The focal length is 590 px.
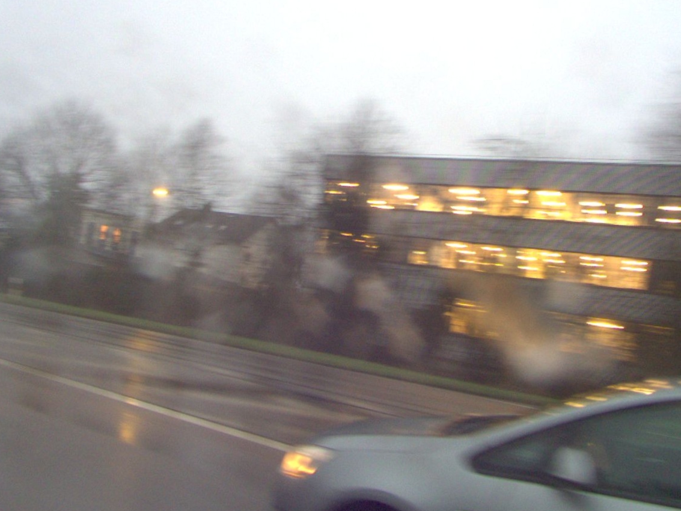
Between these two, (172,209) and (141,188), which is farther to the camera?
(141,188)

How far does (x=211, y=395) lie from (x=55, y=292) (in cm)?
2549

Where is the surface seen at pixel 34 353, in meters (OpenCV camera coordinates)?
(-5.50, 1.69, 10.46)

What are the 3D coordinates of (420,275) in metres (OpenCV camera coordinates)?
(2.98, 0.74, 22.32)

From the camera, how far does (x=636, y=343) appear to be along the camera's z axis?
21089mm

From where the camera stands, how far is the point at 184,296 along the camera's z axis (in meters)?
31.7

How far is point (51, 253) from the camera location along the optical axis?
3488cm

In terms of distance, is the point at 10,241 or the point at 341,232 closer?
the point at 341,232

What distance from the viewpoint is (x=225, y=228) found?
26738mm

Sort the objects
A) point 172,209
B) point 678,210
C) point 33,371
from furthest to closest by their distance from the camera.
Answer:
point 172,209 → point 678,210 → point 33,371

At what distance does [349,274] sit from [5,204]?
23756mm

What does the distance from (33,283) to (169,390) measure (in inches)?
1049

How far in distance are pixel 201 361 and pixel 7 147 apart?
2676 cm

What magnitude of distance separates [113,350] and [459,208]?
47.1 feet

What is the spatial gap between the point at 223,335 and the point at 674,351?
14204mm

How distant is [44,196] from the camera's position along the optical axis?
106 feet

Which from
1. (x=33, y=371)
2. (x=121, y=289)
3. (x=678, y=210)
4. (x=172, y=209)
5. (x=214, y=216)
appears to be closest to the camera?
(x=33, y=371)

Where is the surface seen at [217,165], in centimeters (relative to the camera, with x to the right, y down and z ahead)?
(-555, -385, 2699)

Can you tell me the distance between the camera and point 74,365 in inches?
380

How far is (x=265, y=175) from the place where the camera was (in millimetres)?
26758

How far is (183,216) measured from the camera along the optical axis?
30.8 metres

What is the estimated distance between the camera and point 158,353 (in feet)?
43.7

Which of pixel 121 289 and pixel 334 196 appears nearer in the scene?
pixel 334 196
